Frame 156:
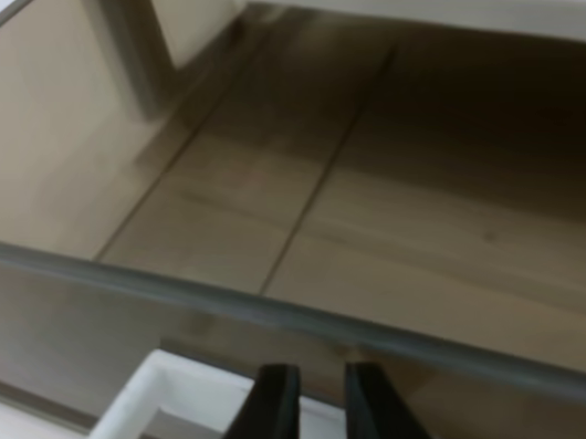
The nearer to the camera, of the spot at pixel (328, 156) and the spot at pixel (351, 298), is the spot at pixel (351, 298).
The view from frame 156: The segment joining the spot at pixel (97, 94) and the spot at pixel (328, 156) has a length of 0.101 m.
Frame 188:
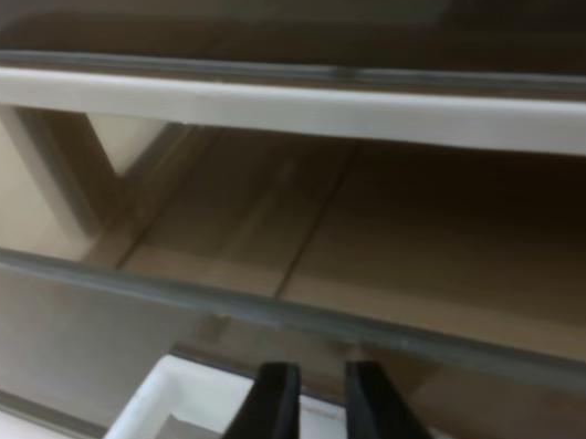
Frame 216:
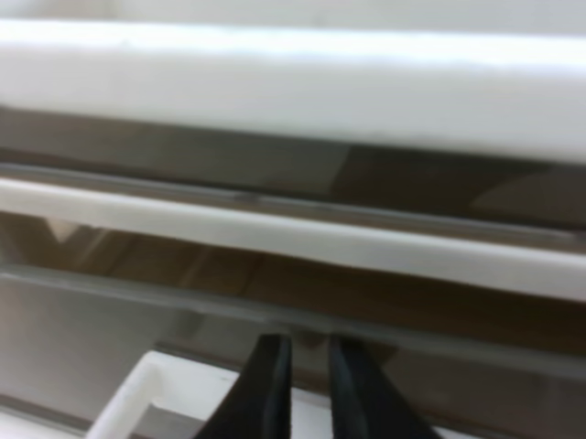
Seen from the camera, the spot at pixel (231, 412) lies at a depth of 0.086 m.
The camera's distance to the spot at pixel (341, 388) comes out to 0.102 m.
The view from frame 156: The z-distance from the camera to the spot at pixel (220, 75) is 0.341 m.
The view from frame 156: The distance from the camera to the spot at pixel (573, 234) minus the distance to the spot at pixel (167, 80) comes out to -0.063 m.
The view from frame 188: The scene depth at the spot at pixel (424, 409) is 0.122 m.
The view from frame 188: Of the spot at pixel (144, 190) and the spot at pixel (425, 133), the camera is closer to the spot at pixel (425, 133).
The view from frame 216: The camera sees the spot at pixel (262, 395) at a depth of 0.090 m.
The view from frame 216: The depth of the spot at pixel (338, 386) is 0.105 m.
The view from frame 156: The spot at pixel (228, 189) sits 0.290 m from the camera.
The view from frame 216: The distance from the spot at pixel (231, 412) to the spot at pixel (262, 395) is 0.007 m.
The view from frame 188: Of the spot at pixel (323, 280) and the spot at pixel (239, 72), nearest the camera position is the spot at pixel (239, 72).
